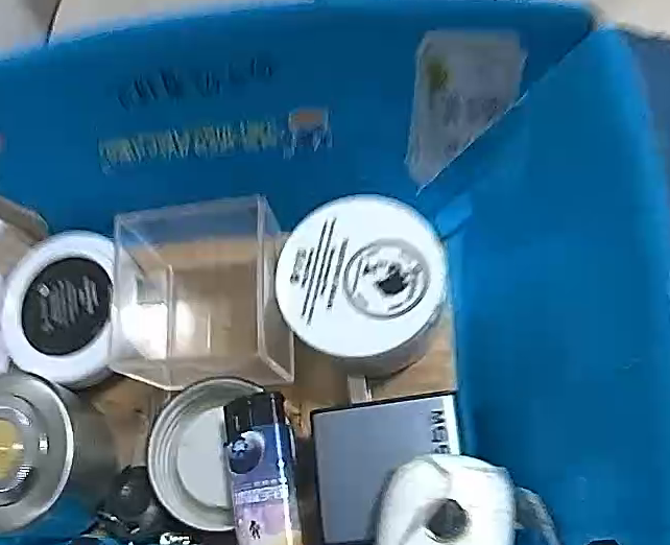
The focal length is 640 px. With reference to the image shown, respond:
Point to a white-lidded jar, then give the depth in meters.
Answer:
(361, 280), 0.252 meters

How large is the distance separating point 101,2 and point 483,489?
94.4 centimetres

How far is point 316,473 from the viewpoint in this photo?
0.235 m

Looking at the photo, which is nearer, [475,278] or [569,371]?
[569,371]

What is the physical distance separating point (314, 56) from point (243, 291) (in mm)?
117

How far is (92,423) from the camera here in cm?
25.8

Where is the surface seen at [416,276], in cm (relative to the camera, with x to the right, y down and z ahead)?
(3.2, 0.1, 24.8)

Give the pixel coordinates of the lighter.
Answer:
(265,499)

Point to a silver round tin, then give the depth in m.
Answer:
(9, 452), 0.227 m

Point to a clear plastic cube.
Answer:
[202, 290]

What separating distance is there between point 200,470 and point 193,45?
172 millimetres

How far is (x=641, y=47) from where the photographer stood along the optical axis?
336 mm

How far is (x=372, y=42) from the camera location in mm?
234

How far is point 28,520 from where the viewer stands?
220 millimetres

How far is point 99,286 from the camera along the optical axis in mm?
284

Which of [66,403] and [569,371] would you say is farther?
[66,403]

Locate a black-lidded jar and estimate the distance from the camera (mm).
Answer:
[62, 311], 280 mm

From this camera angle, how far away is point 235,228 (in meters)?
0.292

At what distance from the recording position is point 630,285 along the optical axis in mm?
181

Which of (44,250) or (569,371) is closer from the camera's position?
(569,371)

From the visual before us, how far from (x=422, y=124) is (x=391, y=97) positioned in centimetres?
1.8

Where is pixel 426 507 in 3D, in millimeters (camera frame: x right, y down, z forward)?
(30, 76, 199)
